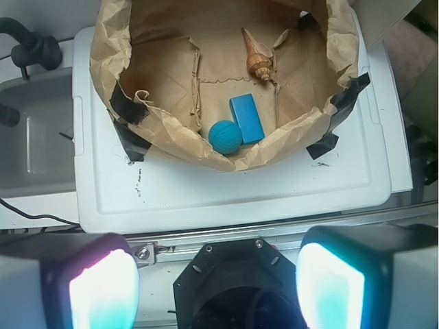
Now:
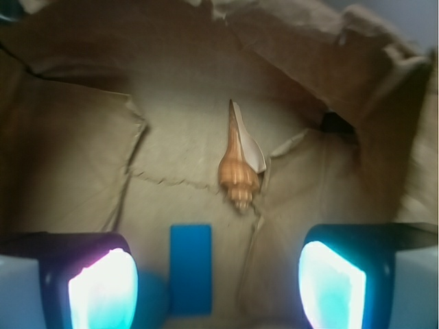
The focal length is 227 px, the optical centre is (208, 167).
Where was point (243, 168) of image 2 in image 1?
[260, 55]
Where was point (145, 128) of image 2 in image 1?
[200, 55]
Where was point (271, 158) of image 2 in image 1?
[274, 49]
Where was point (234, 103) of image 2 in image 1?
[244, 28]
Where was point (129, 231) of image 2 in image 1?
[207, 111]
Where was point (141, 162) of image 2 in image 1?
[202, 74]
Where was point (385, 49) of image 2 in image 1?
out of view
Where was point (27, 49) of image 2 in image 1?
[132, 22]
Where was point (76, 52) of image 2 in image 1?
[154, 21]
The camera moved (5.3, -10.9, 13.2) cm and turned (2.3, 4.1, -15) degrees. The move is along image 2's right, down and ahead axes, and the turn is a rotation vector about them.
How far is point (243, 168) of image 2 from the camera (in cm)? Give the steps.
Same point in image 1: (260, 55)
Lens distortion: small
Corrected for the turn = (260, 55) rotated by (-2.3, -4.1, 15) degrees = (268, 82)
Disparity in y = 82 - 168 = -86 px
Pixels from centre = 82 - 167 = -85 px
Depth = (focal length * move down - pixels from centre * move ahead) / disparity = (227 * (-10.9) - (-85) * 13.2) / (-86) = (-2474.3 - (-1122)) / (-86) = -1352.3 / (-86) = 15.7 cm
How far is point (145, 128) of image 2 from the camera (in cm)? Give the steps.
Same point in image 1: (200, 55)
Lens distortion: small
Corrected for the turn = (200, 55) rotated by (-2.3, -4.1, 15) degrees = (212, 66)
Disparity in x = 212 - 145 = 67 px
Pixels from centre = 212 - 208 = 4 px
Depth = (focal length * move right - pixels from centre * move ahead) / disparity = (227 * 5.3 - 4 * 13.2) / 67 = (1203.1 - 52.8) / 67 = 1150.3 / 67 = 17.2 cm
